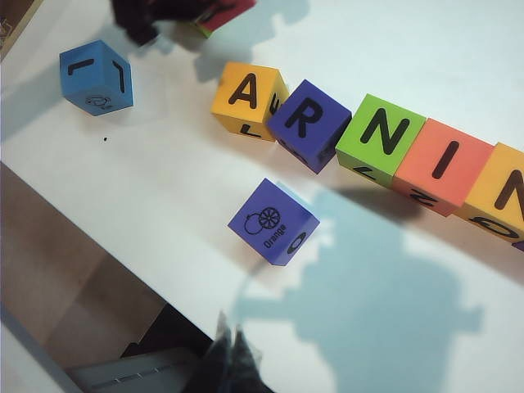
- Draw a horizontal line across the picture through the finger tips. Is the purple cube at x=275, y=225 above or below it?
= above
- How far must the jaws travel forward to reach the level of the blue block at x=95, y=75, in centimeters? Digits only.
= 32.3
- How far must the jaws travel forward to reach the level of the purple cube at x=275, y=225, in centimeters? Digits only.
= 18.6
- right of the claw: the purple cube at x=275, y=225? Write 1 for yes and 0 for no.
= 1
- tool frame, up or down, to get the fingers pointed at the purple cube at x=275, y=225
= down
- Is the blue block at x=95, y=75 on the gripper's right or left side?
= left
